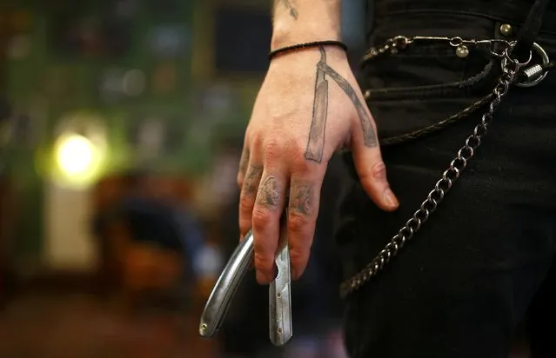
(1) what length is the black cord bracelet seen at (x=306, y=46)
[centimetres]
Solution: 6.2 centimeters
